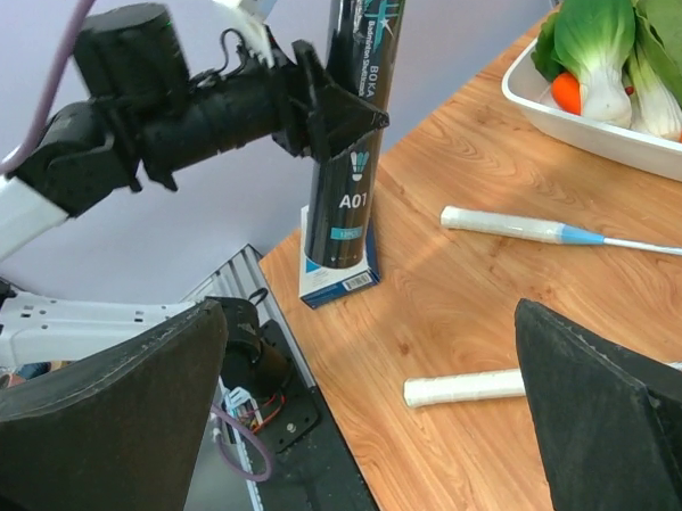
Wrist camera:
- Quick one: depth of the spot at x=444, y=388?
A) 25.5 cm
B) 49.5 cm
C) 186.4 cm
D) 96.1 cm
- B
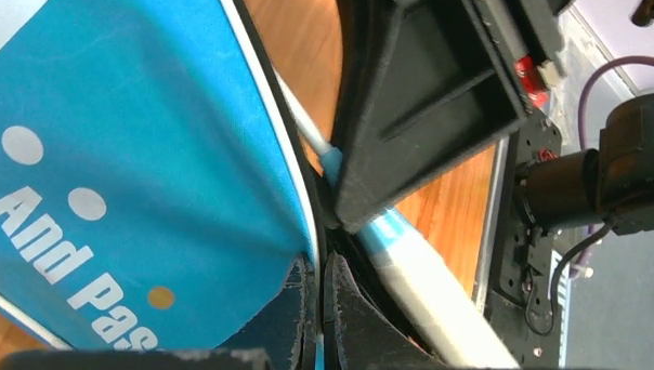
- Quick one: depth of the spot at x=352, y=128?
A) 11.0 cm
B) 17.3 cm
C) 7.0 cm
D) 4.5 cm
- B
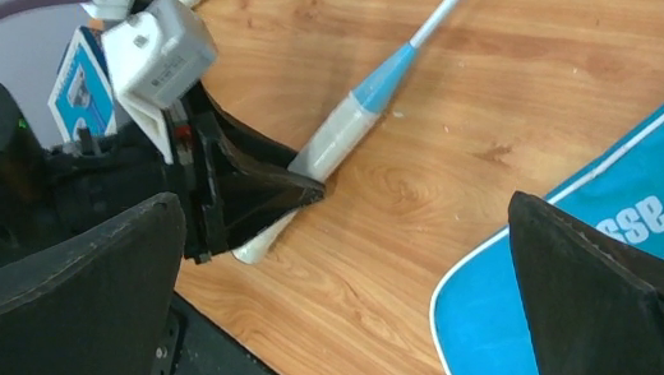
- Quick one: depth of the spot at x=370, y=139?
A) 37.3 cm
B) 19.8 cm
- A
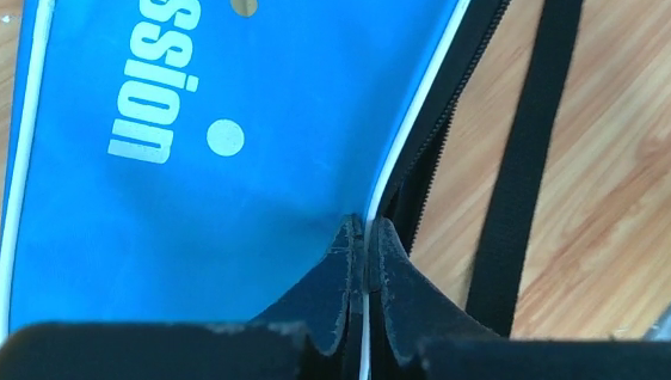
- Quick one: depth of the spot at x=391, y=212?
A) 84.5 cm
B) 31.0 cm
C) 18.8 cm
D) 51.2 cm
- C
